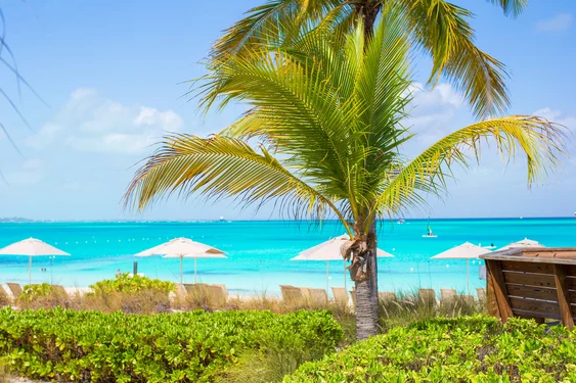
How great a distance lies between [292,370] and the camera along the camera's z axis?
574 centimetres

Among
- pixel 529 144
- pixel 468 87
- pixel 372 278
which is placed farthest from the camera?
pixel 468 87

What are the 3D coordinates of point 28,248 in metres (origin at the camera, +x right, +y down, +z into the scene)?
(-8.12, 1.79, 18.36)

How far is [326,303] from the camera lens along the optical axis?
11.3 meters

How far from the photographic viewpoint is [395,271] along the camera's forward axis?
3615 centimetres

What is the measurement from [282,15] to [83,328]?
280 inches

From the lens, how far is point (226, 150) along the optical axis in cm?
670

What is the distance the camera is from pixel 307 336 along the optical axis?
259 inches

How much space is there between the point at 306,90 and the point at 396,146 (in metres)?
1.46

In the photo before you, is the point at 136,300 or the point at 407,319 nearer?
the point at 407,319

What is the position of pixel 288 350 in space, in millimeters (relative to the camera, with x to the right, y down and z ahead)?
(0, 1663, 6096)

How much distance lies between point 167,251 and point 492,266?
12.1 metres

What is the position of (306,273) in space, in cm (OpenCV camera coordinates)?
(112, 496, 3540)

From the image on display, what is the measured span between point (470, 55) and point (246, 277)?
26.2 metres

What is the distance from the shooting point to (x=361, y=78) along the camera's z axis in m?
6.88

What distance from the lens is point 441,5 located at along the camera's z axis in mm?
8652

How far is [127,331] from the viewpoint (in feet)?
21.8

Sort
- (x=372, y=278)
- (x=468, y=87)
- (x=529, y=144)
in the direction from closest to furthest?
(x=529, y=144)
(x=372, y=278)
(x=468, y=87)

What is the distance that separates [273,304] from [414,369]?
8418 mm

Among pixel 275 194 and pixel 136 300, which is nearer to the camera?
pixel 275 194

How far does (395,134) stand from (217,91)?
219cm

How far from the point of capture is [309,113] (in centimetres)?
644
